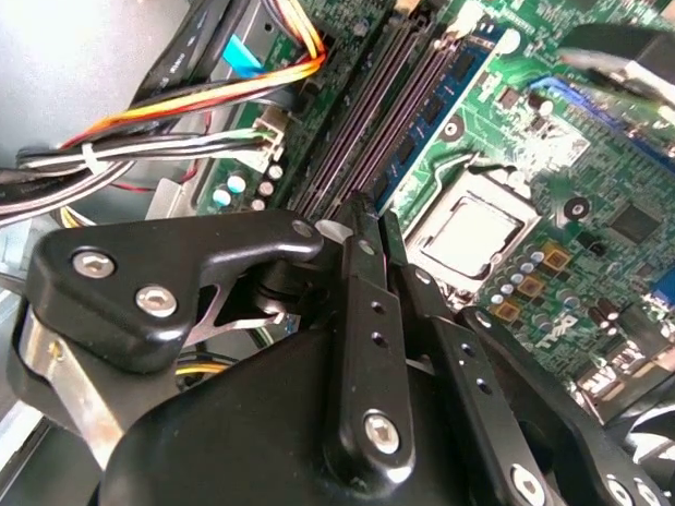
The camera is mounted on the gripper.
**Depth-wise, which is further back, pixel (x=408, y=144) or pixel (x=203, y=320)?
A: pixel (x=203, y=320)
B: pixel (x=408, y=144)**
B

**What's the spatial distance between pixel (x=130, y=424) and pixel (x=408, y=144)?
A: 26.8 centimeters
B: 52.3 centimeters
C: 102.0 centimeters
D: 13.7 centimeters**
D

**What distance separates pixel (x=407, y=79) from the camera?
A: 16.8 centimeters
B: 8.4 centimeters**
A

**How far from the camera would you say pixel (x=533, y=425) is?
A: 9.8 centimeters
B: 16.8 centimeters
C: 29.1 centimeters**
A

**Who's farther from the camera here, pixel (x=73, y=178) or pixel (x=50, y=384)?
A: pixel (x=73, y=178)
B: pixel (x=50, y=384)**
A

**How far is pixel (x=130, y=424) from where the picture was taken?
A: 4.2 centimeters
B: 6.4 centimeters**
B

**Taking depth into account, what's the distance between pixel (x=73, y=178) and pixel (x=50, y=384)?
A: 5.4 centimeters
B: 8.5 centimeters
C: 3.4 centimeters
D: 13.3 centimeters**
B

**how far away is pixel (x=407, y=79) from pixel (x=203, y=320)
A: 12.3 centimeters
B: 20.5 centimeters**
A

